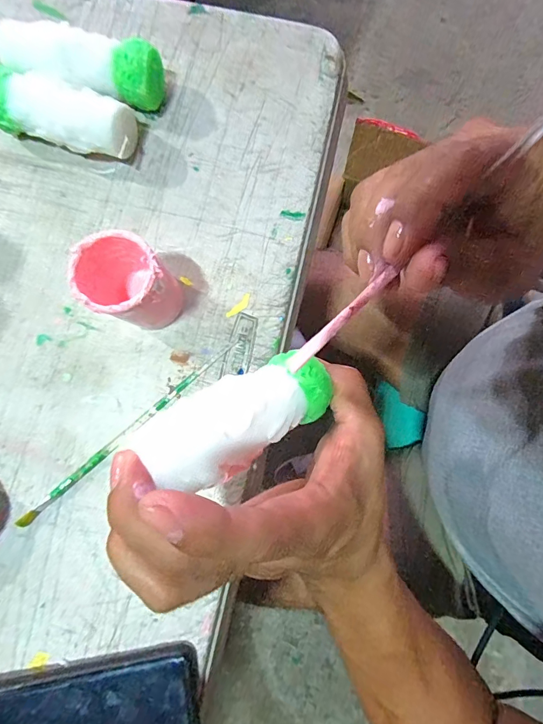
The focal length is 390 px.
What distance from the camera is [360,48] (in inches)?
43.94

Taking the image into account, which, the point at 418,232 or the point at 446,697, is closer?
the point at 418,232

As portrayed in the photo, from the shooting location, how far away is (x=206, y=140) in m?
0.32

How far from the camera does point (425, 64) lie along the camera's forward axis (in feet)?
3.68

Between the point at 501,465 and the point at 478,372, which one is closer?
the point at 501,465

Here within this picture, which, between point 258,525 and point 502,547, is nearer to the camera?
point 258,525

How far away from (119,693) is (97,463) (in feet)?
0.47

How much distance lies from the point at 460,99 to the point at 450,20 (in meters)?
0.28

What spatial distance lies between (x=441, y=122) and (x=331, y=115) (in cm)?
104.3

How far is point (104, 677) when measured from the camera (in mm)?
265

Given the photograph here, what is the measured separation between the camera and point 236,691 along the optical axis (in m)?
0.95

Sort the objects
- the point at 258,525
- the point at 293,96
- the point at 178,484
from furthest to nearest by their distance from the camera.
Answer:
the point at 293,96 > the point at 178,484 > the point at 258,525

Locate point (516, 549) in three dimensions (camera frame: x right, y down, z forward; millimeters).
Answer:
(166, 125, 249)

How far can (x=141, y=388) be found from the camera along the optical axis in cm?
29.6

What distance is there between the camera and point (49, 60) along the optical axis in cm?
30.0

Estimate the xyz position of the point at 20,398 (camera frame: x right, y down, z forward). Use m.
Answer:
(-0.178, 0.024, 0.306)

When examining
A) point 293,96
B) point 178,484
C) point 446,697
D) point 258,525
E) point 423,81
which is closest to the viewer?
point 258,525

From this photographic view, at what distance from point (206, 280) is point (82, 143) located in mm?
133

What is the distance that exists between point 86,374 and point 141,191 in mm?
147

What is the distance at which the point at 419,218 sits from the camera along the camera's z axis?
0.482ft

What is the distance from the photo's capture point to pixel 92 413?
11.66 inches

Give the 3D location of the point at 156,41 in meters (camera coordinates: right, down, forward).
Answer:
(-0.093, -0.270, 0.334)

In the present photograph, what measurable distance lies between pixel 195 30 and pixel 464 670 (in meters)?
0.56
